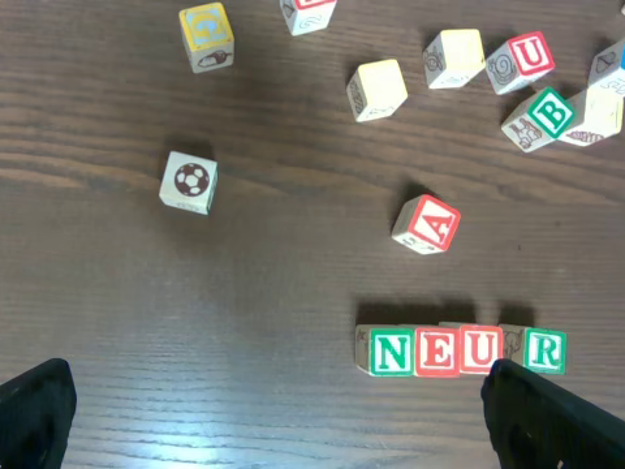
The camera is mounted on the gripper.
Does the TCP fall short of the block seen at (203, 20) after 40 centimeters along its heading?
No

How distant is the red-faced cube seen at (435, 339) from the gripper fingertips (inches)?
About 8.1 inches

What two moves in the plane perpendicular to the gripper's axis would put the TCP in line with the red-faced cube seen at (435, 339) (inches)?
4.1 inches right; 4.2 inches down

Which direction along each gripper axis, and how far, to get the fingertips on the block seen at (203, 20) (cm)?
4.7 centimeters left; 7.7 centimeters up; 24.0 centimeters forward

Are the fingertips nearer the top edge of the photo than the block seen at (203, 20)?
No

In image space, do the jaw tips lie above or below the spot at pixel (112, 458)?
Above

